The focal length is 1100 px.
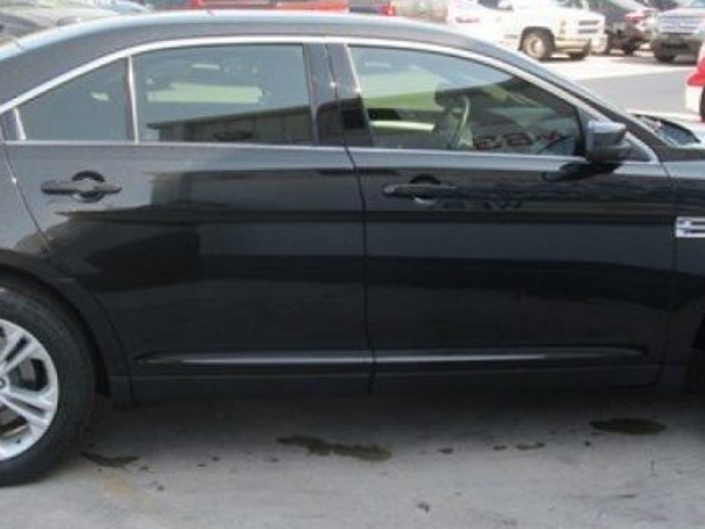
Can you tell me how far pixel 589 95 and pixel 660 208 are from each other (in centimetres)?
52

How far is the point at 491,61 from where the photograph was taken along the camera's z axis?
4177 mm

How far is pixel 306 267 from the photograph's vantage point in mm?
3930

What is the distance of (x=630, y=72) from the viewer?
21623 millimetres

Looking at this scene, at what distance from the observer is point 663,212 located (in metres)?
4.18

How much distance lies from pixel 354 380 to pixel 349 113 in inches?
38.5

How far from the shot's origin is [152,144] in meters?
3.86

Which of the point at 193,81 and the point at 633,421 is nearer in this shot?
the point at 193,81

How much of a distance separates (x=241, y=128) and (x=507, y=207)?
1.02 meters

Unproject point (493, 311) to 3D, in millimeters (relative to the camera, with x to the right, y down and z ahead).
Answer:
(519, 174, 4101)

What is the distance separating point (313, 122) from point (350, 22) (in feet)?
1.54

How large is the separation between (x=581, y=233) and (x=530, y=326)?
39 centimetres

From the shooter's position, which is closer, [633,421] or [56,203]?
[56,203]

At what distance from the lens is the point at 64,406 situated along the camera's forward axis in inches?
151

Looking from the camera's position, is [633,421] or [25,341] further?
[633,421]

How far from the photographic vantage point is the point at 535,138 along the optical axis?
4180mm

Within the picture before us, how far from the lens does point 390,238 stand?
3.96m

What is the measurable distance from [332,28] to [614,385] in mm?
1740

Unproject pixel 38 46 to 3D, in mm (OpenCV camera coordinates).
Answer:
(-1147, -795, 3935)

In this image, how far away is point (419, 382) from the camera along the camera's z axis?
13.4 feet

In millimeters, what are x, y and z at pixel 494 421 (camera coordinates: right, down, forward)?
(587, 649, 4608)
